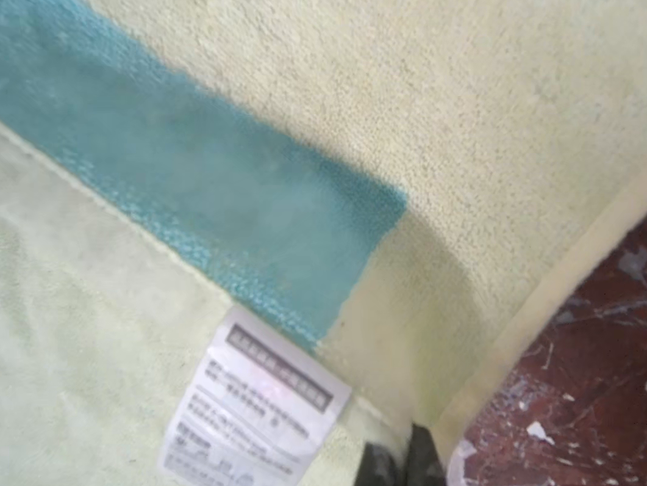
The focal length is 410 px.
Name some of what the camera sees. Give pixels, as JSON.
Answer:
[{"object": "white care label", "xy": [253, 419]}]

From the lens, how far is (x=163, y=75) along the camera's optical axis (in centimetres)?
11.7

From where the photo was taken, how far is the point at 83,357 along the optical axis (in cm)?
14.4

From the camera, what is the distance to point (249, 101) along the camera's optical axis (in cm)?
11.4

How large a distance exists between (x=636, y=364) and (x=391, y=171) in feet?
0.30

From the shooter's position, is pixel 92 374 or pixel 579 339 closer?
pixel 579 339

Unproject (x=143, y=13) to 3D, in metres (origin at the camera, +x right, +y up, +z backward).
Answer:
(-0.046, 0.057, -0.114)

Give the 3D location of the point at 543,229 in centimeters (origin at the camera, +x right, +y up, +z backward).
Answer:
(6.0, 0.3, -10.3)

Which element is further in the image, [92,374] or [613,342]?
[92,374]

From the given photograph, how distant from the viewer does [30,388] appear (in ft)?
0.53

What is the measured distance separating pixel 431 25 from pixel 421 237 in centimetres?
5.1

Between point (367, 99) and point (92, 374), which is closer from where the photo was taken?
point (367, 99)

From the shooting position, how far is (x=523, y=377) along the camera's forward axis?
0.13 meters

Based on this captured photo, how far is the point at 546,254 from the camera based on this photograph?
10.5 cm

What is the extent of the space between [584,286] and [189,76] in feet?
0.41

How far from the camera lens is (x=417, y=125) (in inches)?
4.08

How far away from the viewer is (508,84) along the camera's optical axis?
0.10 meters
